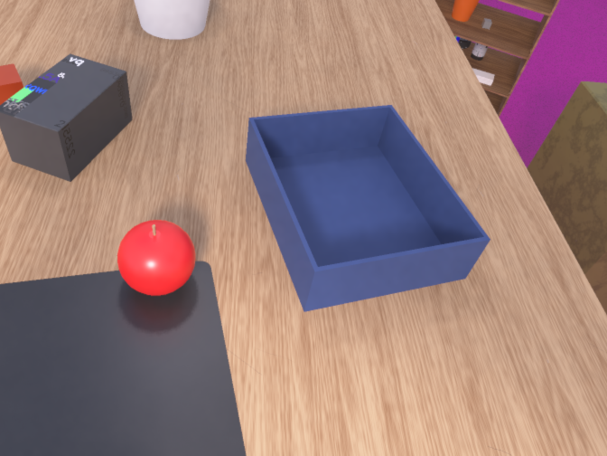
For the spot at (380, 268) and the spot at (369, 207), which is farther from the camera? spot at (369, 207)
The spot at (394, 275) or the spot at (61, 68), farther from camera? spot at (61, 68)
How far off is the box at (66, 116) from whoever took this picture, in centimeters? 47.2
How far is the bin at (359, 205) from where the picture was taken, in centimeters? 53.7
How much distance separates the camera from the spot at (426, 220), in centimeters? 53.5
